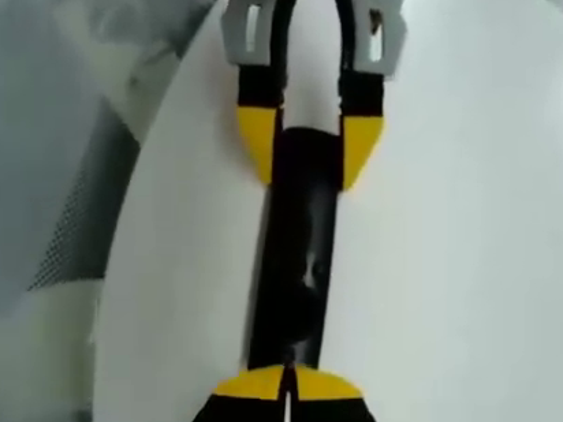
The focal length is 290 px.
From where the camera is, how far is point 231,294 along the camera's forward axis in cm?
15.7

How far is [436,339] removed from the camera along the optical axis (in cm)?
14.9

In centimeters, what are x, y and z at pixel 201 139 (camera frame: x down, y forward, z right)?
(-4.8, 18.4, -5.3)

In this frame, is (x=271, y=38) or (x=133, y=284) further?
(x=133, y=284)

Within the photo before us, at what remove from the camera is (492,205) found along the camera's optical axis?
0.568 feet

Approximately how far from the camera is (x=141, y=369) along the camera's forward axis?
143mm

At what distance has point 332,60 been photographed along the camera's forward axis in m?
0.205

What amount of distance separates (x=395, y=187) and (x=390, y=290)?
0.213ft

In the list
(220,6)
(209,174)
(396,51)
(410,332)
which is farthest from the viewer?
(220,6)

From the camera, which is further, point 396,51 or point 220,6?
point 220,6

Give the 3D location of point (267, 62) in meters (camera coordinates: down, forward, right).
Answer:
(-0.075, 0.132, -0.007)

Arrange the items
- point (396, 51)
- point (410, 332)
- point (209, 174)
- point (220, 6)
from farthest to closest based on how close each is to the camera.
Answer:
point (220, 6) → point (209, 174) → point (410, 332) → point (396, 51)

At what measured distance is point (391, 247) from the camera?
0.541 ft

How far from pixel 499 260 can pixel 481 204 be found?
43mm

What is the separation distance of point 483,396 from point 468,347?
4.6 cm

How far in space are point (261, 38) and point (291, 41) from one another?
0.102 metres

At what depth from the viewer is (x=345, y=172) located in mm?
157

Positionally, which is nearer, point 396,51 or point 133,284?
point 396,51

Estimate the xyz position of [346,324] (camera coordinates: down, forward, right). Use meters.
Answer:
(0.064, 0.153, 0.037)

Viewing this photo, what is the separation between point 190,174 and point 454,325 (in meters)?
0.196

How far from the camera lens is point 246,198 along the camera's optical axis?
0.173 m

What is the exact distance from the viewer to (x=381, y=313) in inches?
6.07

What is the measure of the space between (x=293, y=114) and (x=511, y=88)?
24.0 centimetres
